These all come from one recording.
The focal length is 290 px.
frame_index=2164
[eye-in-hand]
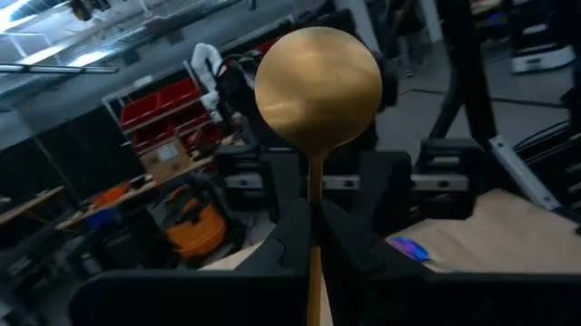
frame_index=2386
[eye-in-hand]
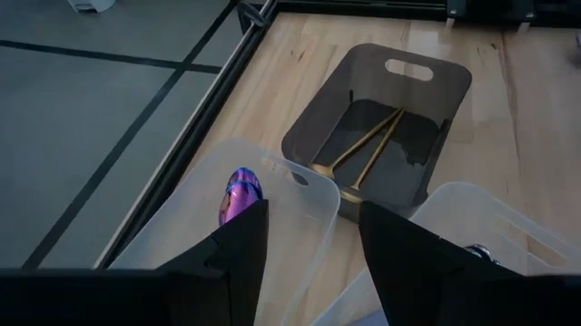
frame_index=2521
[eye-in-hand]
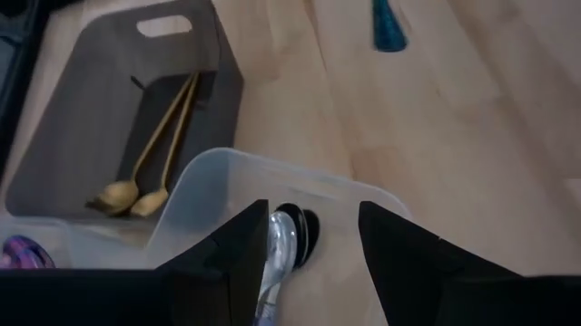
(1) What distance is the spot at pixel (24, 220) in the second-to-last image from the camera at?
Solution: The depth is 4.6 ft.
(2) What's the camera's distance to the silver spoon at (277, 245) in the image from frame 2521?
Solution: 0.7 ft or so.
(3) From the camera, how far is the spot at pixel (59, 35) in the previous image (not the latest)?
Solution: The depth is 8.2 ft.
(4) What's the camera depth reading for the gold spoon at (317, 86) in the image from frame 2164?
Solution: 0.3 ft from the camera.
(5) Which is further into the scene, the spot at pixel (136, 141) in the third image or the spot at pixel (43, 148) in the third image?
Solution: Probably the spot at pixel (136, 141) in the third image.
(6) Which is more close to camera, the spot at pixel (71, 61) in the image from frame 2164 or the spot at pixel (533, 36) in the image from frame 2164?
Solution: The spot at pixel (533, 36) in the image from frame 2164 is closer.
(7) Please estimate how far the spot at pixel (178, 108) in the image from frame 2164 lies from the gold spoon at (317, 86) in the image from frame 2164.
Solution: 13.6 ft
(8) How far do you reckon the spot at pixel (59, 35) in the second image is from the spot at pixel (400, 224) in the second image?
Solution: About 11.1 ft.
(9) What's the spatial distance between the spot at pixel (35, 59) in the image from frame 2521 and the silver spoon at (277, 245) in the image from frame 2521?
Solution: Roughly 1.5 ft.
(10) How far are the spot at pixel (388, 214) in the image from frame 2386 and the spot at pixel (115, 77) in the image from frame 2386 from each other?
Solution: It comes to 7.9 ft.
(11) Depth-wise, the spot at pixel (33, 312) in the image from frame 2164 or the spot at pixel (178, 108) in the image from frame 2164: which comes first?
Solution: The spot at pixel (33, 312) in the image from frame 2164 is closer to the camera.
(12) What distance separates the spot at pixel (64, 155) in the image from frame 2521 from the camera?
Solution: I'd estimate 0.8 ft.
